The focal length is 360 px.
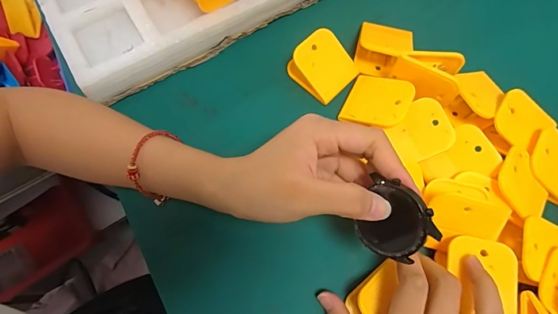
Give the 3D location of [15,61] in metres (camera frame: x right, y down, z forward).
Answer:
(-0.309, -0.111, 0.409)

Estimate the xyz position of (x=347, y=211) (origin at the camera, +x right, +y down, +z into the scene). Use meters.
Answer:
(0.038, 0.030, 0.199)

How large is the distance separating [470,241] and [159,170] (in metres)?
0.226

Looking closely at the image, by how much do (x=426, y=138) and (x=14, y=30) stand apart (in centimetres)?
48.5

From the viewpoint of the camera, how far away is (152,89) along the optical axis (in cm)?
33.4

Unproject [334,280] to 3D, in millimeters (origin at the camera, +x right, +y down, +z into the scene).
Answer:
(43, 96, 278)

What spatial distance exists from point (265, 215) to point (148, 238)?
0.411ft

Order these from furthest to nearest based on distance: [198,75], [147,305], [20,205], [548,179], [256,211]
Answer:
[20,205] → [147,305] → [198,75] → [548,179] → [256,211]

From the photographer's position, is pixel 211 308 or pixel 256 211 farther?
pixel 211 308

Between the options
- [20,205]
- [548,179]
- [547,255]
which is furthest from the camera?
[20,205]

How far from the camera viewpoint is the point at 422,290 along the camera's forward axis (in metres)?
0.226

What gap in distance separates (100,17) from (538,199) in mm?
403

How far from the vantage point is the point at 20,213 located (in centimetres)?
63.0

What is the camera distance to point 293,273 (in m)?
0.285

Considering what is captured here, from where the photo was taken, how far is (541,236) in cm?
26.6

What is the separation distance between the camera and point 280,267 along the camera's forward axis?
0.288 metres

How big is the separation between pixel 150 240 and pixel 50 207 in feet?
1.615

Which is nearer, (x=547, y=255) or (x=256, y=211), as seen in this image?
(x=256, y=211)

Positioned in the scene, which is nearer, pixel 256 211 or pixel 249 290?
pixel 256 211

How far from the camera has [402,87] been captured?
0.307 m

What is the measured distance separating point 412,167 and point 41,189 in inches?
24.59

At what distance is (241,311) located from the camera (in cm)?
27.9

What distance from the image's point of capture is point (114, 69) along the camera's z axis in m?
0.299
